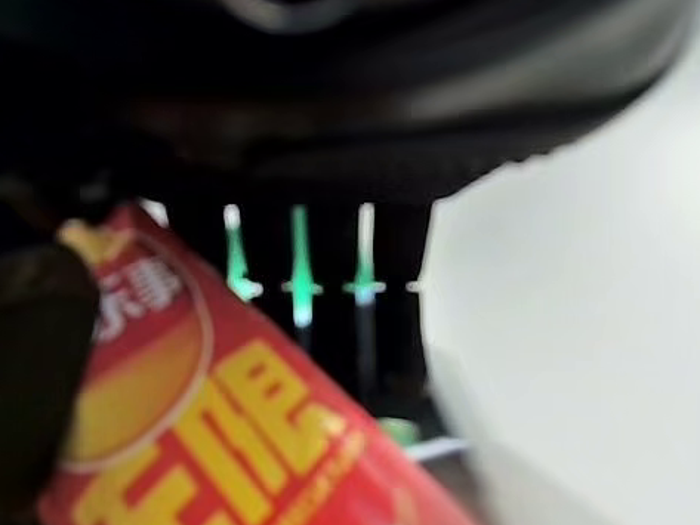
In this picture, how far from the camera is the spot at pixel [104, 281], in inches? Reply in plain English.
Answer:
The distance from the camera to the spot at pixel [104, 281] is 3.0 inches.
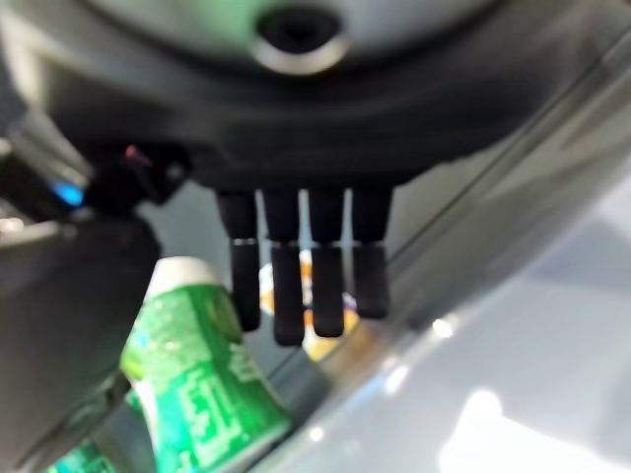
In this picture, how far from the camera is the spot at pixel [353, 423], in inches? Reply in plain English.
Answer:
The distance from the camera to the spot at pixel [353, 423] is 3.0 inches.
